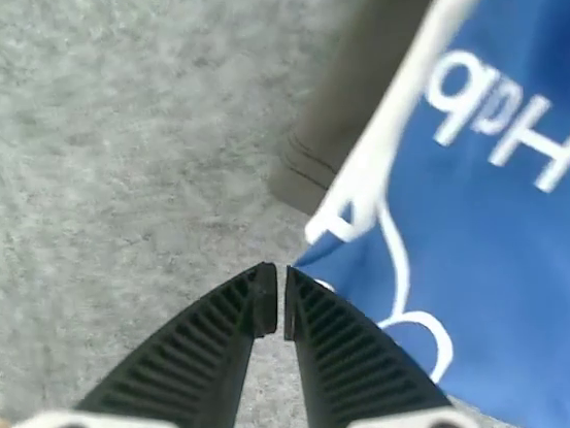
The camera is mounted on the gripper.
### Is it the point at (92, 113) or the dark olive shirt at (371, 89) that's farther from the camera?
The point at (92, 113)

### hey which is further back, the point at (74, 269) or the blue shirt at (505, 233)
The point at (74, 269)

### How far does the camera sit from the point at (335, 44), in metres?
0.151 meters

### Judging from the image, how far is the dark olive shirt at (371, 89) from the point at (180, 256), in metres?
0.105 meters

### Depth comparison between the point at (453, 427) and the point at (78, 233): which is farther?
The point at (78, 233)

### Please compute the straight-line distance between the blue shirt at (505, 233) and the point at (337, 196). (Unit: metres)
0.050 meters

### The point at (78, 233) and the point at (92, 113): distance, in metres?
0.051 meters

